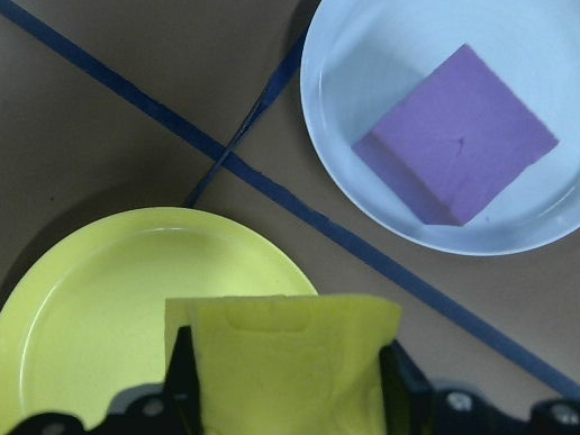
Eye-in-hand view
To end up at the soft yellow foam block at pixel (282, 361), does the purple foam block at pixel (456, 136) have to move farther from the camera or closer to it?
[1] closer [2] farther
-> 1
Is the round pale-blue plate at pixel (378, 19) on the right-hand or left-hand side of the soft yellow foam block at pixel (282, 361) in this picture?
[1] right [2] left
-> 1
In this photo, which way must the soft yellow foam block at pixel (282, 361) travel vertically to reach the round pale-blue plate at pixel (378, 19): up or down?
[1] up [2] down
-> 1
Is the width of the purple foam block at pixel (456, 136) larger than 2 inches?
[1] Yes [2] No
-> 1
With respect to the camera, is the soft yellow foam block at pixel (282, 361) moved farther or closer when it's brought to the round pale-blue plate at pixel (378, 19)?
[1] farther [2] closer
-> 1
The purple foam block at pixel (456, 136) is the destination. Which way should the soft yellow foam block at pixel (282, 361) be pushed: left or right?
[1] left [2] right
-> 2
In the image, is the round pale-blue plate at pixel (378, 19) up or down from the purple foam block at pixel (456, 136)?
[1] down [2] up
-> 2
